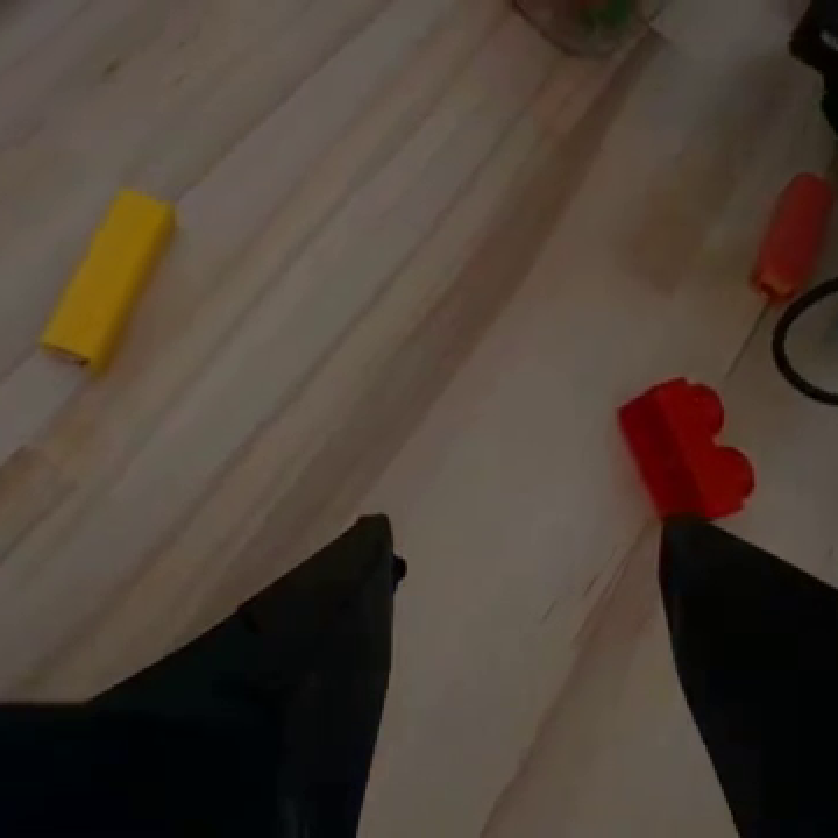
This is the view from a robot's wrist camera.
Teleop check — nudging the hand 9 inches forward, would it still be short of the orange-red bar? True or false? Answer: True
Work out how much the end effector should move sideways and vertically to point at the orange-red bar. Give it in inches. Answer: 6.4 inches right, 0.6 inches up
